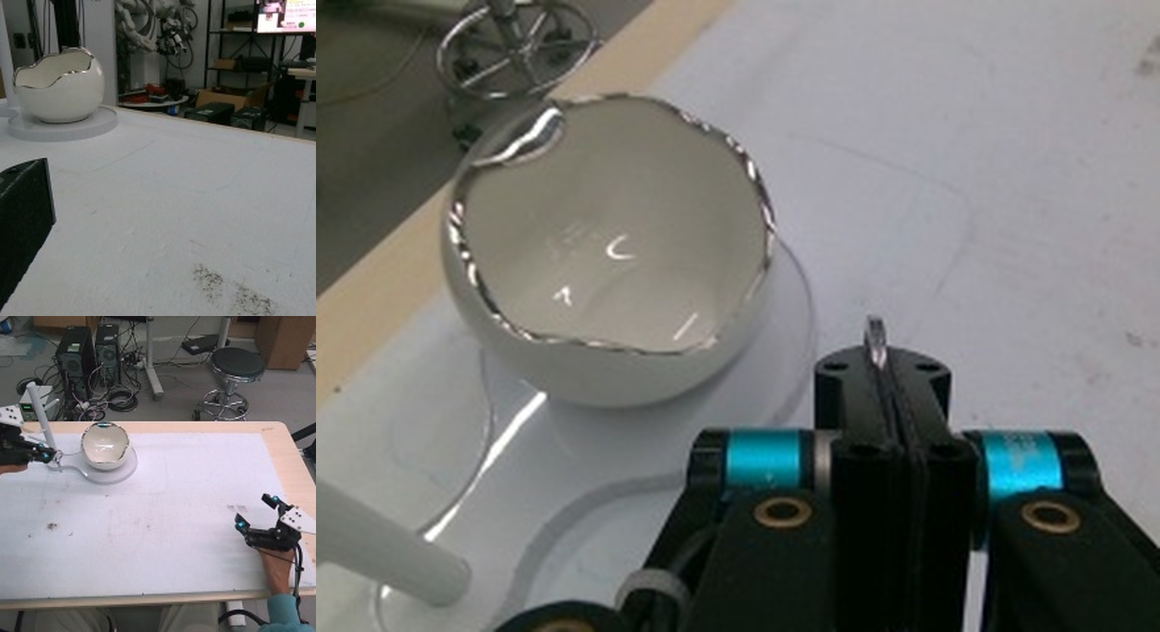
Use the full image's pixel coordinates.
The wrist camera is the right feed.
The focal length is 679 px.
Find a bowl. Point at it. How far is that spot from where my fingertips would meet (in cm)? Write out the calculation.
Where the fingertips would meet: pixel (869, 418), depth ≈ 11.4 cm
Bowl: pixel (613, 266), depth ≈ 33.5 cm
Forward = object depth - fingertip depth = 33.5 - 11.4 = 22.1 cm
Right of the fingertips ≈ -10.8 cm
Down from the fingertips ≈ -6.1 cm
Total distance = √(forward² + right² + down²) = √(22.1² + (-10.8)² + (-6.1)²) = 25.3 cm
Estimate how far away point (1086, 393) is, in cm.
32.6
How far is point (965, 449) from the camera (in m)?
0.09
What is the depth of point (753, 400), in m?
0.32
